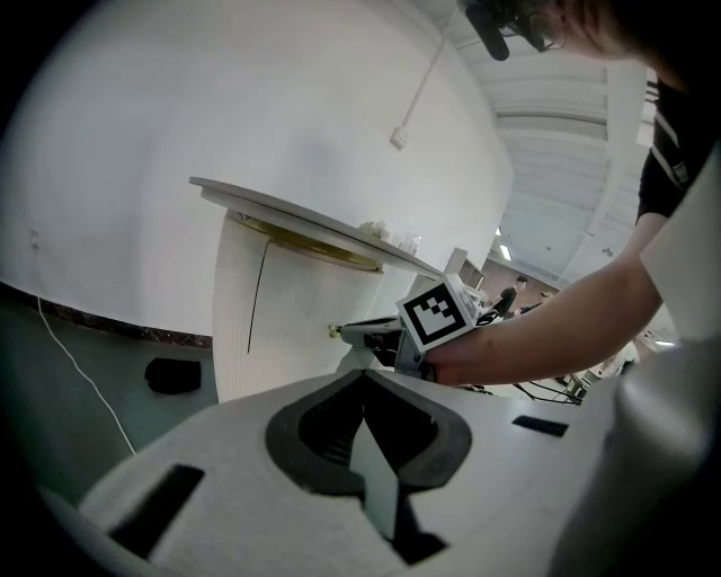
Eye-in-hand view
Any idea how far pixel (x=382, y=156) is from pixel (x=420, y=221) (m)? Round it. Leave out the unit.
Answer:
0.5
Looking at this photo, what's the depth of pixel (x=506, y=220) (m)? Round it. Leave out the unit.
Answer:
3.0
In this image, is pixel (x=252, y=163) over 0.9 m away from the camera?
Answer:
no
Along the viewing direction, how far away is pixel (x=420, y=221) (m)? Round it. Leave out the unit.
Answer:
1.1
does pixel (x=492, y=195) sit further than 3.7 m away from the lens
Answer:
no
